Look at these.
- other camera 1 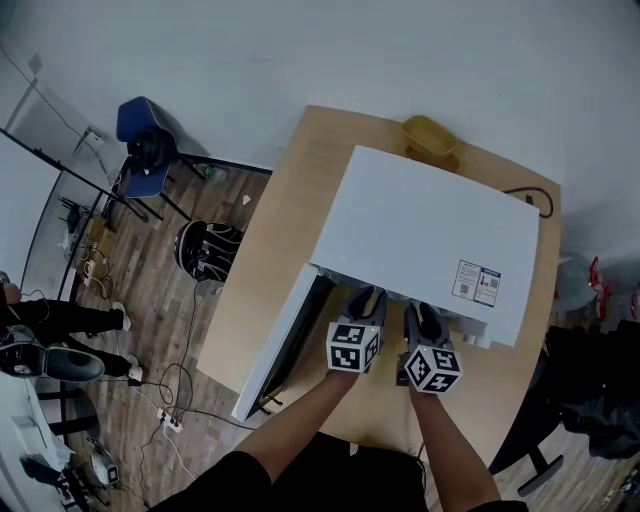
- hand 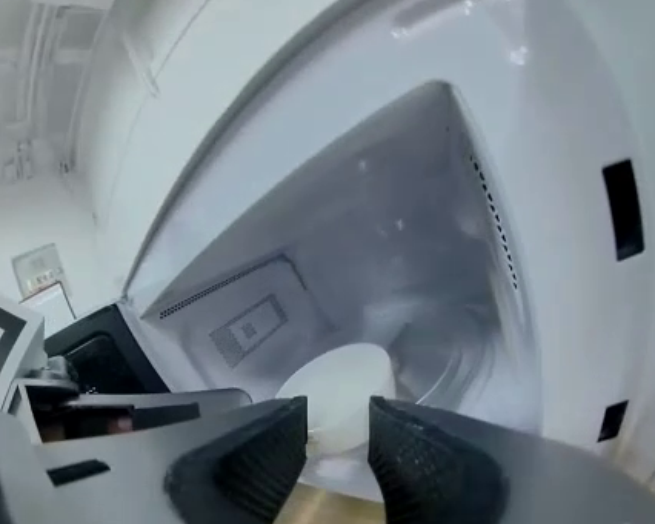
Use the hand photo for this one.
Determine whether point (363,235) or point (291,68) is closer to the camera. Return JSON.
{"value": "point (291,68)"}
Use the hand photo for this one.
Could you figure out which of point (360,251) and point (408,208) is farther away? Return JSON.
{"value": "point (360,251)"}
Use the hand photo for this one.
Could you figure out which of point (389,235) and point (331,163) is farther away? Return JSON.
{"value": "point (389,235)"}
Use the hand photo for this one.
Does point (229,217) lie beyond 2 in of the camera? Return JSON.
{"value": true}
